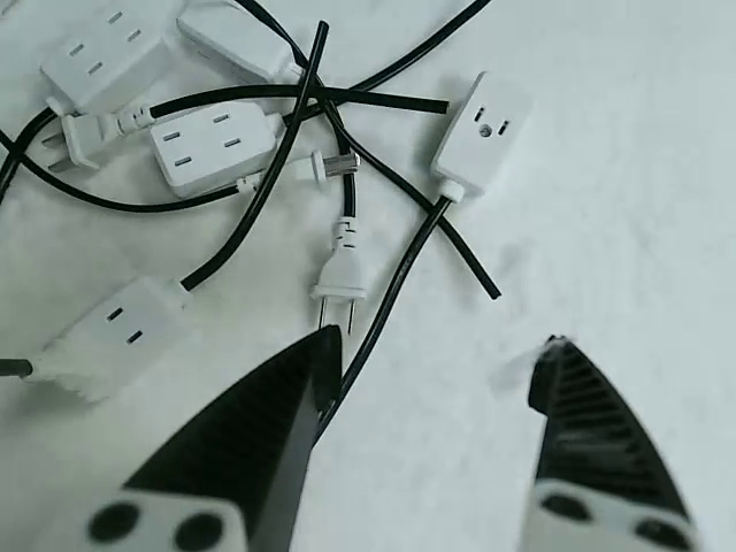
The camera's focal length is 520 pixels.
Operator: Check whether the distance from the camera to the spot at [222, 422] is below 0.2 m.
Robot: yes
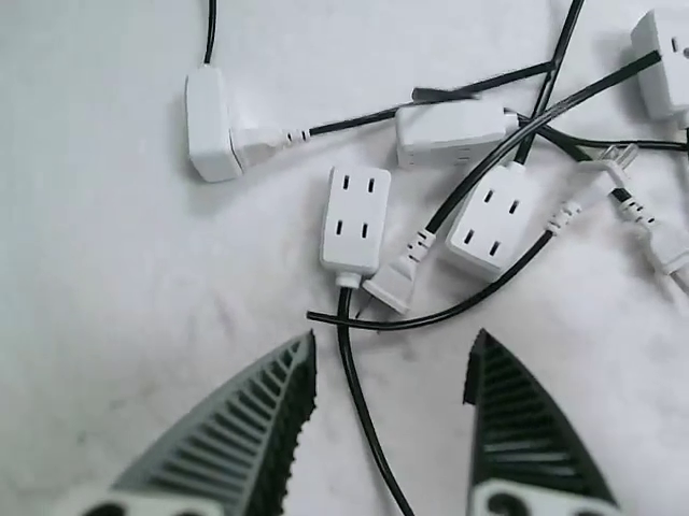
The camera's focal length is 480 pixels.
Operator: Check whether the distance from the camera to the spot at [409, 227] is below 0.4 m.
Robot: yes
